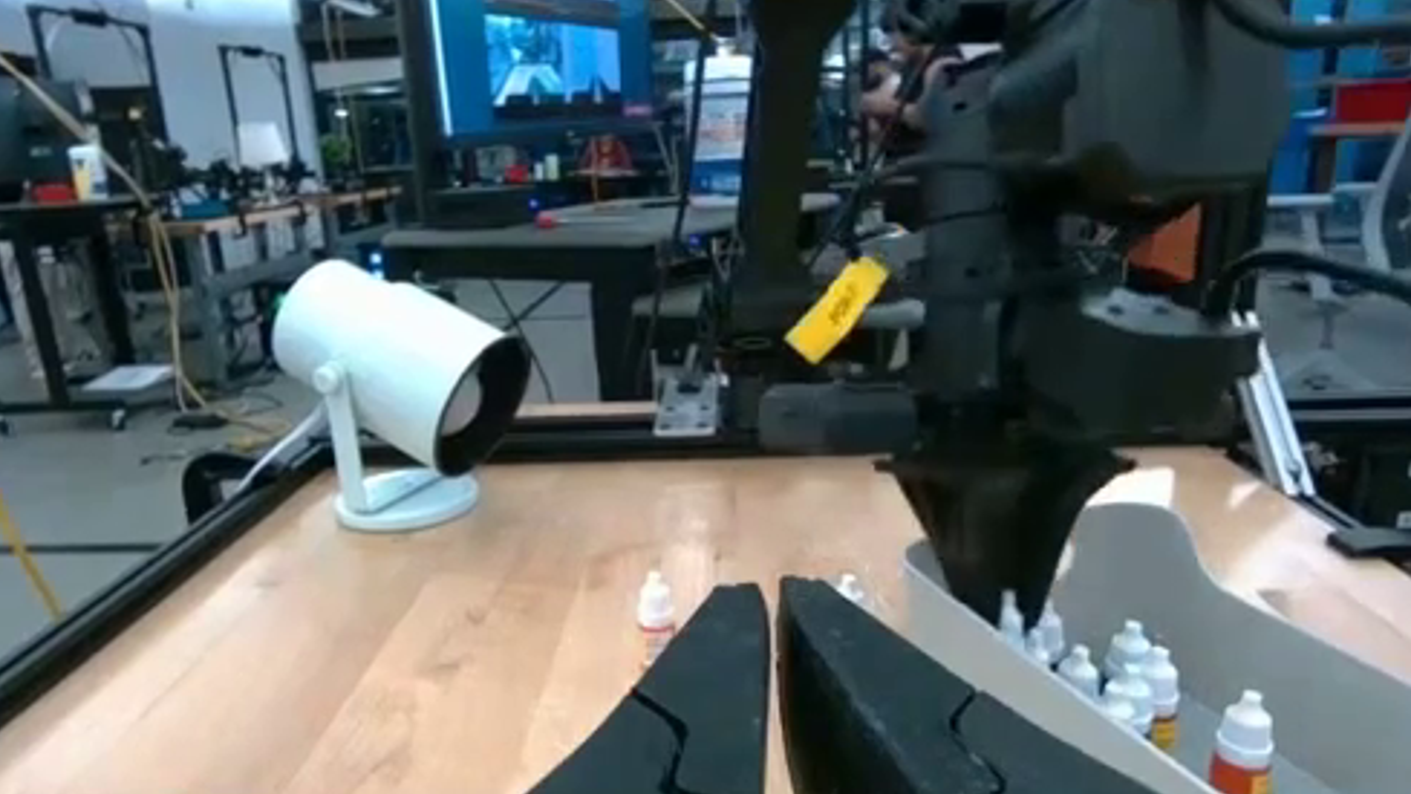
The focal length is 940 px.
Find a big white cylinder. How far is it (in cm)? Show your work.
Pixel: (440, 371)
Opposite edges: (283, 303), (510, 422)
Size in pixels = √((510 − 283)² + (422 − 303)²) = 256 px
Actual size ≈ 17.0 cm
Depth = focal length × actual size ÷ size in pixels = 940 × 17.0 ÷ 256 = 62.4 cm
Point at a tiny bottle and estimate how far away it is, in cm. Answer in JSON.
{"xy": [1247, 731], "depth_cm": 29.6}
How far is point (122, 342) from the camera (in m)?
3.614
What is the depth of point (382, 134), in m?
4.267
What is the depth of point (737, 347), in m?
0.744
